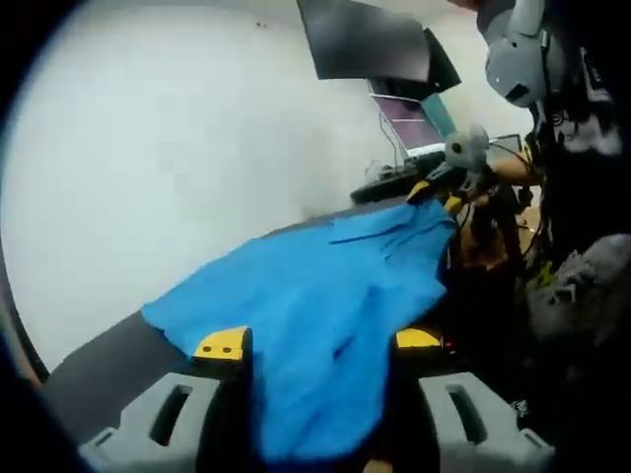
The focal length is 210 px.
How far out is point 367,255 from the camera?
237 millimetres

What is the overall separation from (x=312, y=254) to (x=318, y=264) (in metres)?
0.054

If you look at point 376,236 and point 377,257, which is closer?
point 377,257

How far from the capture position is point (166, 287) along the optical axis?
1.735 ft

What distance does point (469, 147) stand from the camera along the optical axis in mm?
269

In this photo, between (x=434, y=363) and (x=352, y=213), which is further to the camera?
(x=352, y=213)

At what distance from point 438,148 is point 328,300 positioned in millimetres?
743

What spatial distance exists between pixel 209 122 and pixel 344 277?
87.1 centimetres

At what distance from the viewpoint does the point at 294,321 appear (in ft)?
0.512

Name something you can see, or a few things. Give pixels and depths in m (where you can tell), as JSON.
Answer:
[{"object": "dark grey table", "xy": [108, 365]}, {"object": "blue cloth", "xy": [315, 286]}, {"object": "dark screen", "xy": [365, 39]}, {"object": "open laptop", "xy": [409, 123], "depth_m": 0.603}]

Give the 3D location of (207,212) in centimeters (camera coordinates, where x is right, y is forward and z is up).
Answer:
(-41.0, 68.3, 8.8)

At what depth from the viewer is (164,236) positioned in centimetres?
54.8

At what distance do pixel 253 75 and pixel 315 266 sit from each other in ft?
3.932

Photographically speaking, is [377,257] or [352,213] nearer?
[377,257]

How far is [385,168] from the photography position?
168.9 centimetres

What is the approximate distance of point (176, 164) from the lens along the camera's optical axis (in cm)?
59.4

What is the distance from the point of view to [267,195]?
90.6 centimetres

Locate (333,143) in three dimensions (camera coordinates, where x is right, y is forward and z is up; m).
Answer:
(0.099, 1.353, 0.649)
